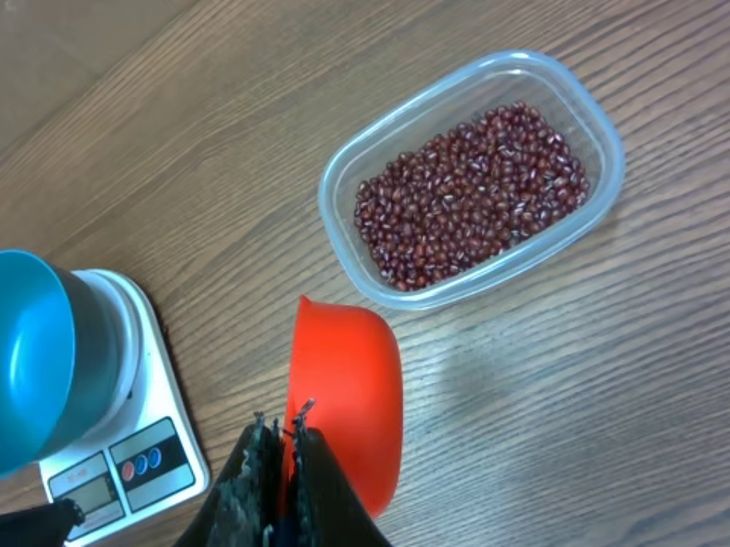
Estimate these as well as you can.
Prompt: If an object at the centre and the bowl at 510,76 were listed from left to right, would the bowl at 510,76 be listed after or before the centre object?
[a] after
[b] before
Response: [a] after

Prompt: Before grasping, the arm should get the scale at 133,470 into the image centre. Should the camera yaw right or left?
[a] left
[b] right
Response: [a] left

